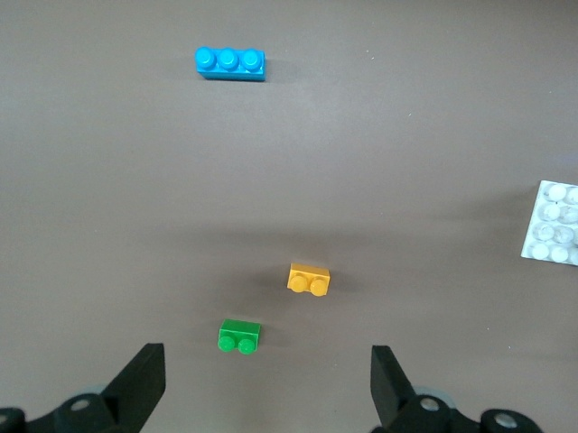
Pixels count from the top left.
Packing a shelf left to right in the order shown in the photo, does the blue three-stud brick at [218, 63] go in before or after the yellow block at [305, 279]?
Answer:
Before
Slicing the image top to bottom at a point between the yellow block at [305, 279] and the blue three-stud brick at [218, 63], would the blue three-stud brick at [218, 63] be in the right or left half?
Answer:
Left
